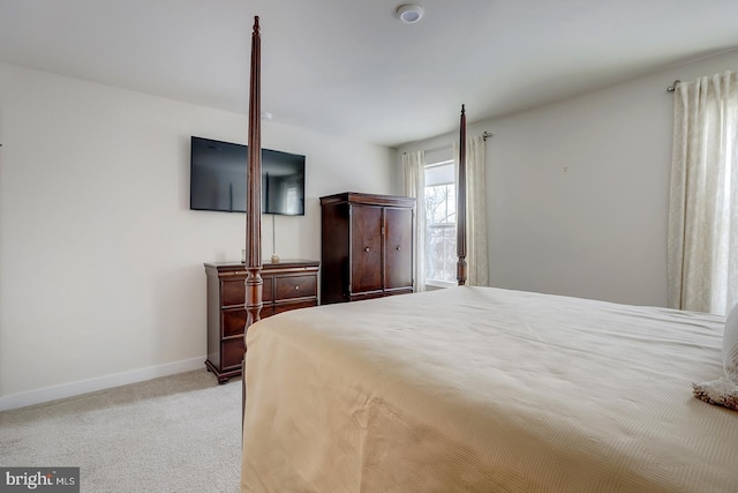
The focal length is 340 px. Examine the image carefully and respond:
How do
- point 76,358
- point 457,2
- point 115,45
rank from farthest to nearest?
point 76,358
point 115,45
point 457,2

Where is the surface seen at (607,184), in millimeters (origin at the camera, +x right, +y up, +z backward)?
(2104, 550, -2963)

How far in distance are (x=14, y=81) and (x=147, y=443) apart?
2.81 meters

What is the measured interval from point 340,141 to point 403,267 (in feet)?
6.00

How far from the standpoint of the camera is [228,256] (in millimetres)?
3510

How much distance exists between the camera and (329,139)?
4.28 m

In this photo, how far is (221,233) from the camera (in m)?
3.47

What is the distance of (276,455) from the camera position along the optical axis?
1.25m

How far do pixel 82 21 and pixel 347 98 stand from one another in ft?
6.25

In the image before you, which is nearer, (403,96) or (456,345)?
(456,345)

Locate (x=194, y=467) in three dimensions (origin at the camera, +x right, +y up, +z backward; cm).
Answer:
(-96, -121, -184)

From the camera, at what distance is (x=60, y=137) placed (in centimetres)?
268

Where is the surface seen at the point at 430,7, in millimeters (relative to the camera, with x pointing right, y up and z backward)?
(350, 1355, -1904)

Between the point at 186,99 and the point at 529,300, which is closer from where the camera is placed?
the point at 529,300

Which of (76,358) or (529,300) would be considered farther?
(76,358)

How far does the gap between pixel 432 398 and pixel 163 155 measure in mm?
3349

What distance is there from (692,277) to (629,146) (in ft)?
3.79

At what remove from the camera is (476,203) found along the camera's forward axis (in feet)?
12.8

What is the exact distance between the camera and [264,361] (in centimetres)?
142

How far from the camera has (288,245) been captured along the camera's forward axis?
3.95 metres

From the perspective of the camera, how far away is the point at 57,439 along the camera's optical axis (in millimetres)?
2084

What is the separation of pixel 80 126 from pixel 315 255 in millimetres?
2486

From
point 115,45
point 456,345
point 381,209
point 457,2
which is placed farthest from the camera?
point 381,209
